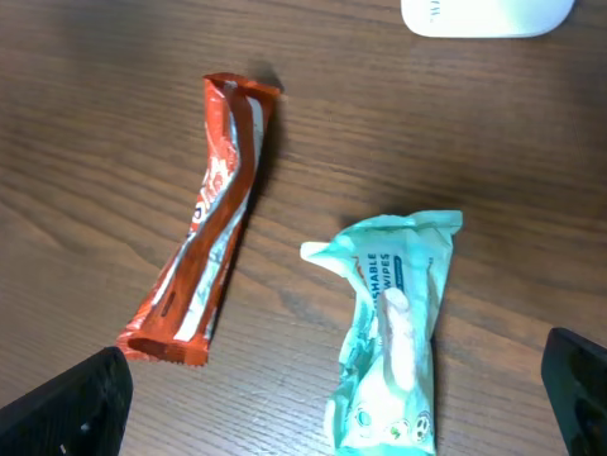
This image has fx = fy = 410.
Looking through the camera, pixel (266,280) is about 24.5 cm away.
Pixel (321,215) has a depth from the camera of 24.3 cm.
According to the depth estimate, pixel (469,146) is 22.7 cm from the camera.
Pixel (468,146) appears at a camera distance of 22.7 cm.
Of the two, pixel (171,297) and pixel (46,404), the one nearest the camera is pixel (46,404).
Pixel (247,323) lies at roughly 24.3 cm from the camera.
